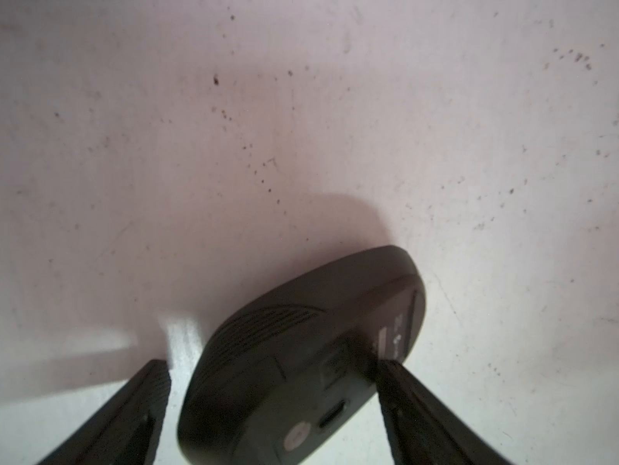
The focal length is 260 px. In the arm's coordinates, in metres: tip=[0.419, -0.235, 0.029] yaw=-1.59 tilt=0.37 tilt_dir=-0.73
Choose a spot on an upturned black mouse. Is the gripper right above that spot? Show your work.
Upturned black mouse: pixel (301, 354)
Spot straight below the gripper: (271, 375)
Offset right in the image ≈ 0.004 m
Offset up in the image ≈ 0.020 m
Image right, in the arm's axes = (cos(yaw), sin(yaw)) = (cos(-1.59), sin(-1.59)) = (-0.019, -1.000)
Image up, in the arm's axes = (-sin(yaw), cos(yaw)) = (1.000, -0.019)
Move = offset right × image right + offset up × image up = 0.004 × (-0.019, -1.000) + 0.020 × (1.000, -0.019) = (0.020, -0.004) m
Target = tip + move = (0.419, -0.235) + (0.020, -0.004) = (0.439, -0.239) m
Distance to move = √(0.020² + (-0.004)²) = 0.02040 m
Lined up (within 0.02 m)? 0.02040 ≥ 0.02, so no
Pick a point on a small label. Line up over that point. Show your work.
Small label: pixel (394, 334)
Spot straight below the gripper: (271, 375)
Offset right in the image ≈ 0.042 m
Offset up in the image ≈ 0.016 m
Image right, in the arm's axes = (cos(yaw), sin(yaw)) = (cos(-1.59), sin(-1.59)) = (-0.019, -1.000)
Image up, in the arm's axes = (-sin(yaw), cos(yaw)) = (1.000, -0.019)
Move = offset right × image right + offset up × image up = 0.042 × (-0.019, -1.000) + 0.016 × (1.000, -0.019) = (0.015, -0.042) m
Target = tip + move = (0.419, -0.235) + (0.015, -0.042) = (0.434, -0.277) m
Distance to move = √(0.015² + (-0.042)²) = 0.045 m
Lined up before moving (within 0.02 m)? 0.045 ≥ 0.02, so no
